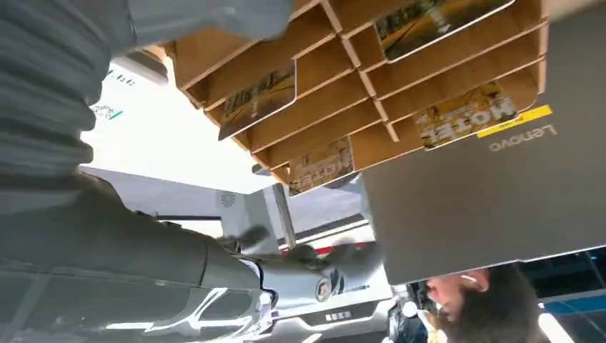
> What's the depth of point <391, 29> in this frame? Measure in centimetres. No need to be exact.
15 centimetres
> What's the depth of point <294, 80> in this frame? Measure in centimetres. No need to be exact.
17 centimetres
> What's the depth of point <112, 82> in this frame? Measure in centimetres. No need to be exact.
25 centimetres
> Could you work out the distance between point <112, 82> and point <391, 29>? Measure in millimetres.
222 millimetres
